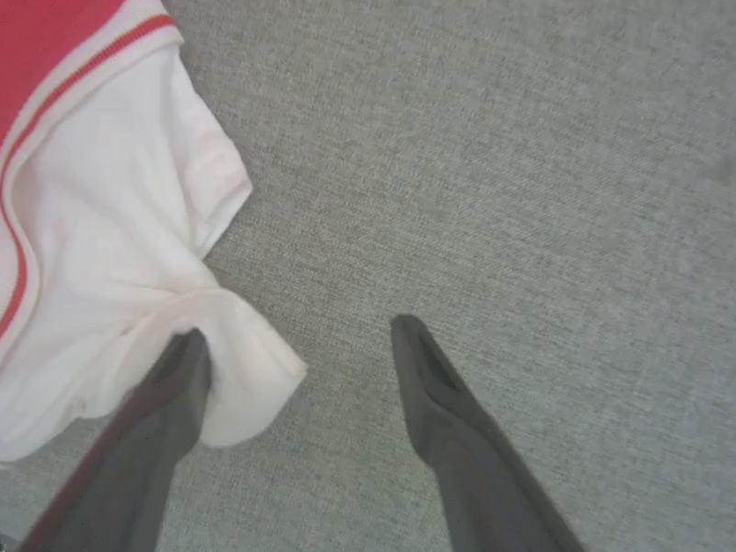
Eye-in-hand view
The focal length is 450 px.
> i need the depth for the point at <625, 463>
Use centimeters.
15.1
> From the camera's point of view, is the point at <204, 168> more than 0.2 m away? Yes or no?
No
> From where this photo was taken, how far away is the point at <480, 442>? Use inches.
3.0
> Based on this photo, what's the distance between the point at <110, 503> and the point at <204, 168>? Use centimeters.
9.6
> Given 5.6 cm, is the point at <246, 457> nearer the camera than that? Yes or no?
No
